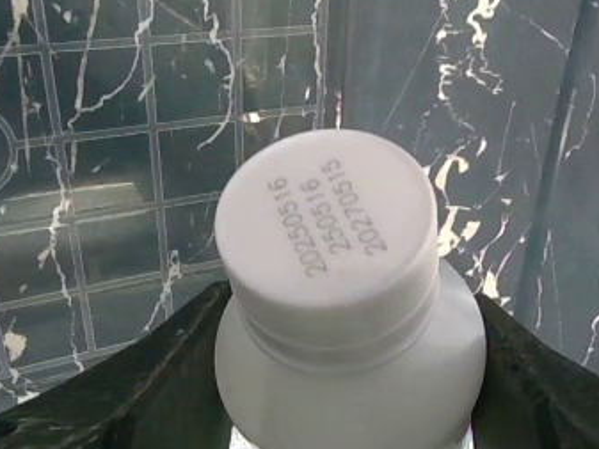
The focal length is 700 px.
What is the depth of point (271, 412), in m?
0.109
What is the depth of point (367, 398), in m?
0.105
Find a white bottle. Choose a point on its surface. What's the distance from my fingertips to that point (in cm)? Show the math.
Where the fingertips would meet: at (351, 301), depth: about 14.9 cm
White bottle: at (351, 336), depth: about 9.5 cm
Ahead = object depth - fingertip depth = 9.5 - 14.9 = -5.4 cm
Right of the fingertips: about 0.1 cm
Down from the fingertips: about -0.2 cm
Straight-line distance = sqrt(ahead^2 + right^2 + down^2) = sqrt((-5.4)^2 + 0.1^2 + (-0.2)^2) = 5.4 cm
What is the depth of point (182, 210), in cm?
18.7
